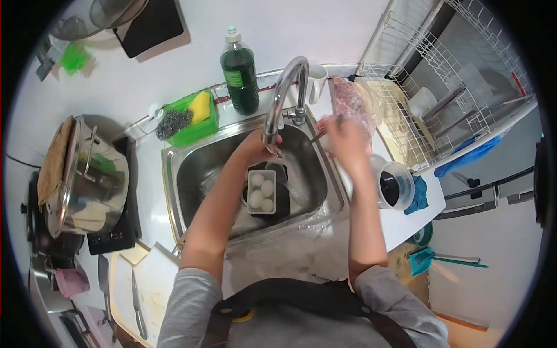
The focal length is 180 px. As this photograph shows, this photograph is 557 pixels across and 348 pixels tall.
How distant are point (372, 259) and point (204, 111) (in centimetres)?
49.3

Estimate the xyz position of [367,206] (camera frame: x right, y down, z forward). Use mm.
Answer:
(145, 35, 255)

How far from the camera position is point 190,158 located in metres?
0.509

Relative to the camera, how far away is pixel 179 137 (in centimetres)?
41.4

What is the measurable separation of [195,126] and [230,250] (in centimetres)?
32.4

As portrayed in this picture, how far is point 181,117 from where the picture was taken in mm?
372

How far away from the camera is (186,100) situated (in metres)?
0.414

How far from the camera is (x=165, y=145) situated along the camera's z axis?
0.466 m

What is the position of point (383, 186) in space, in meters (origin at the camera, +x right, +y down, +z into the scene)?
(0.326, 0.006, 0.470)

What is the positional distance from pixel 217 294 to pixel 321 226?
29.6 cm

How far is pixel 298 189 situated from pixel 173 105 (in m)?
0.492

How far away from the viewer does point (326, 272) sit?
1.306ft

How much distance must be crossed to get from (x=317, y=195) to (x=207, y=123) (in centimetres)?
42.1

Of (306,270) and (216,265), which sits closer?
(216,265)

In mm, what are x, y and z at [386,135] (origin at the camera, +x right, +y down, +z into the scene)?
(350, -155, 473)

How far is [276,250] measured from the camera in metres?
0.409

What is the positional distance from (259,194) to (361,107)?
1.353ft

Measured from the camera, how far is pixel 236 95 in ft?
1.354

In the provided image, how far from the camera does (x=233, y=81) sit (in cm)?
34.1
